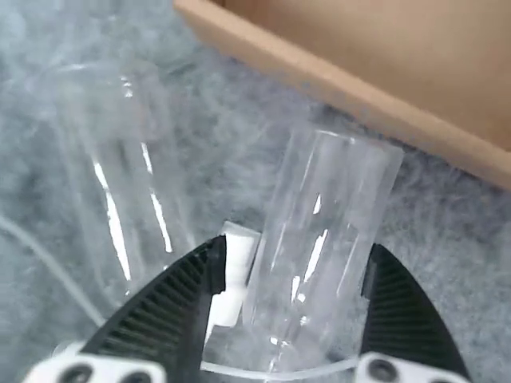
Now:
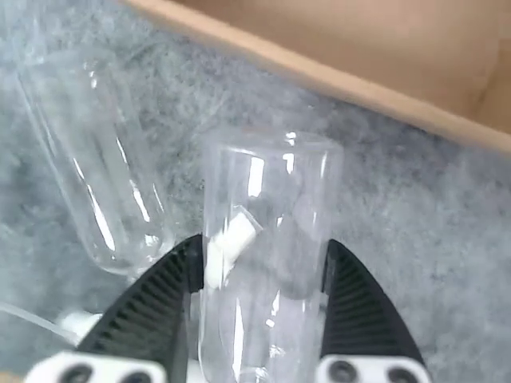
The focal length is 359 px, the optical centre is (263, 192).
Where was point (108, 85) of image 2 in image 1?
[145, 98]
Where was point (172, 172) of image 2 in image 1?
[199, 198]
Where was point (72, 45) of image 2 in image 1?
[107, 54]
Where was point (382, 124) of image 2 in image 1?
[435, 170]
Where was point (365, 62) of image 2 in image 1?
[424, 103]
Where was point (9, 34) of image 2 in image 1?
[41, 33]
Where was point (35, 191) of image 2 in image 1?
[45, 204]
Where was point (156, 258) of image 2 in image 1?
hidden
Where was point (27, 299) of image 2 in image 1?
[17, 323]
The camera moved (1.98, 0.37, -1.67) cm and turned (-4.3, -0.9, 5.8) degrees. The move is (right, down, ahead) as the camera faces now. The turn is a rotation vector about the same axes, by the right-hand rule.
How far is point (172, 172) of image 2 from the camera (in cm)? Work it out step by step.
In image 1: (199, 198)
Lens distortion: small
With the camera's turn undone = (199, 198) rotated by (4.3, 0.9, -5.8) degrees = (204, 177)
Shift in x = 204 - 172 = 32 px
Pixels from centre = 204 - 263 = -59 px
Depth = (focal length * move right - pixels from centre * move ahead) / shift = (359 * 1.98 - (-59) * (-1.67)) / 32 = (710.82 - 98.53) / 32 = 612.29 / 32 = 19.1 cm
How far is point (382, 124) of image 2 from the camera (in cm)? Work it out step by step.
In image 1: (435, 170)
Lens distortion: small
With the camera's turn undone = (435, 170) rotated by (4.3, 0.9, -5.8) degrees = (439, 125)
Shift in x = 439 - 382 = 57 px
Pixels from centre = 439 - 263 = 176 px
Depth = (focal length * move right - pixels from centre * move ahead) / shift = (359 * 1.98 - 176 * (-1.67)) / 57 = (710.82 - (-293.92)) / 57 = 1004.74 / 57 = 17.6 cm
